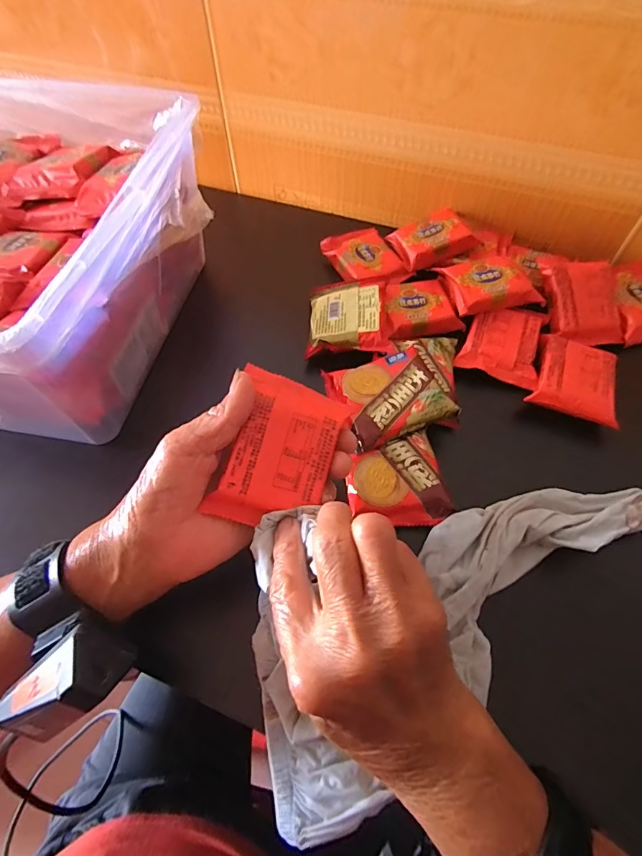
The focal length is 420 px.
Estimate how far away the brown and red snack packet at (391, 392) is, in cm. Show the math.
Edge pixels: (329, 397), (430, 355)
True span ≈ 8.6 cm
Span in the image = √((430 − 329)² + (397 − 355)²) = 109 px
Depth = focal length × true span / span in the image = 420 × 8.6 / 109 = 33.1 cm
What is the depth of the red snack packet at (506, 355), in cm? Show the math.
Edge pixels: (455, 355), (537, 381)
True span ≈ 7.7 cm
Span in the image = √((537 − 455)² + (381 − 355)²) = 86 px
Depth = focal length × true span / span in the image = 420 × 7.7 / 86 = 37.6 cm
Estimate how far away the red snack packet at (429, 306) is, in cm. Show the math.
Edge pixels: (387, 325), (465, 325)
True span ≈ 7.5 cm
Span in the image = 465 − 387 = 78 px
Depth = focal length × true span / span in the image = 420 × 7.5 / 78 = 40.4 cm
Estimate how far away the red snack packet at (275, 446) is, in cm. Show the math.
Edge pixels: (300, 383), (253, 527)
True span ≈ 9.0 cm
Span in the image = √((300 − 253)² + (527 − 383)²) = 151 px
Depth = focal length × true span / span in the image = 420 × 9.0 / 151 = 25.0 cm
